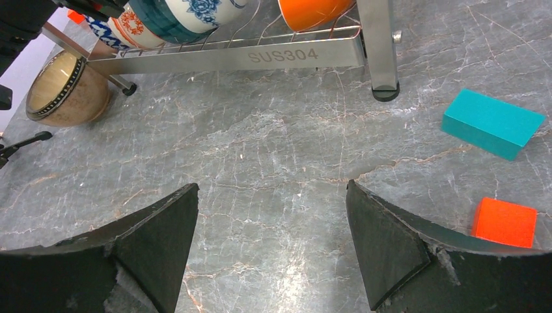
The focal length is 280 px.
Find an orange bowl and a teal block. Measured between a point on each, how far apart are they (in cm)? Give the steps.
Orange bowl: at (303, 19), depth: about 22.6 cm
Teal block: at (487, 122), depth: about 18.5 cm
Offset in the image plane: about 14.7 cm
Depth offset = 22.6 - 18.5 = 4.1 cm
Distance = sqrt(offset in the image plane^2 + depth offset^2) = sqrt(14.7^2 + 4.1^2) = 15.3 cm
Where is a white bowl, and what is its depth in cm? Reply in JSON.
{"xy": [202, 14], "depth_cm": 23.8}
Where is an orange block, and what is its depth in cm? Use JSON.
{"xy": [504, 220], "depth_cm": 16.1}
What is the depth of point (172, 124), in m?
0.363
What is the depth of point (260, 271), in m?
0.239
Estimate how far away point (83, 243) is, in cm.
7.1
